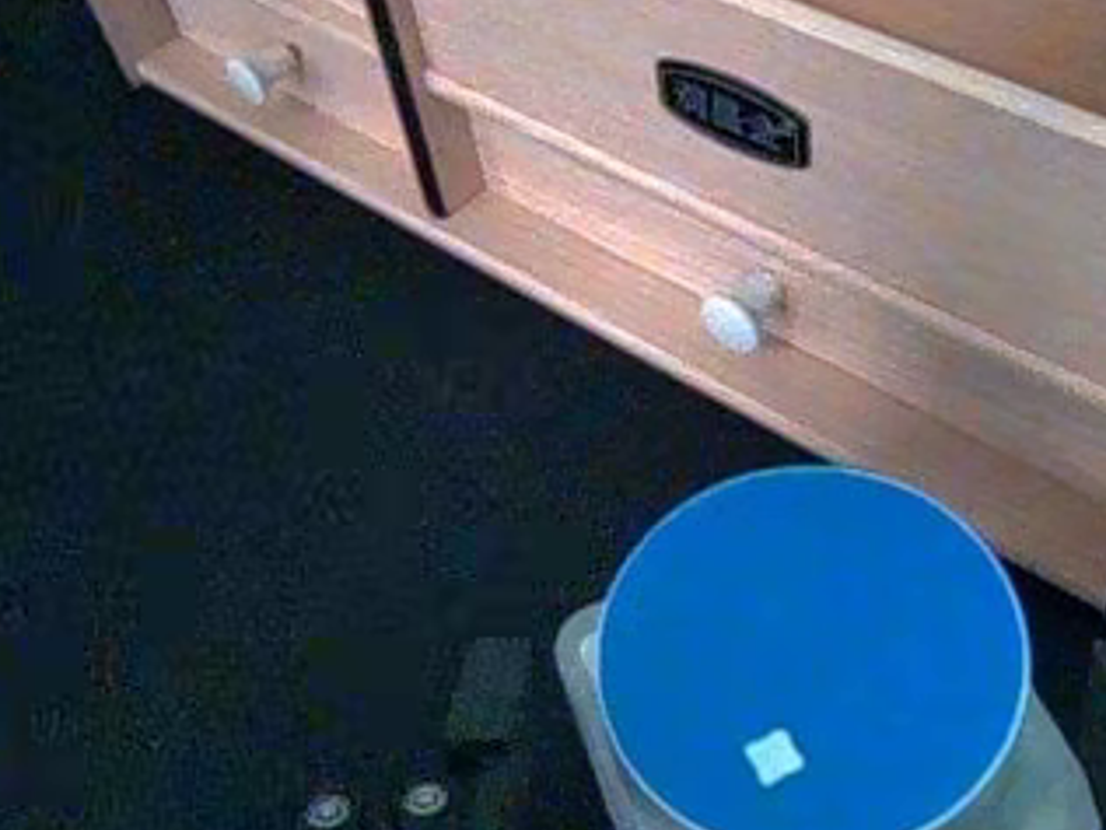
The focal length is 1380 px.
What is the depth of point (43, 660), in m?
0.236
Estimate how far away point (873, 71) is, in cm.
19.8
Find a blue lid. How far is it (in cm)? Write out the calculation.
Position in the image: (813, 639)
Edges: (600, 663), (1027, 663)
Span in the image = 1027 - 600 = 427 px
Physical span: about 5.2 cm
Distance from the camera = focal length * physical span / span in the image = 1380 * 5.2 / 427 = 16.8 cm
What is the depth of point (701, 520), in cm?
18.1
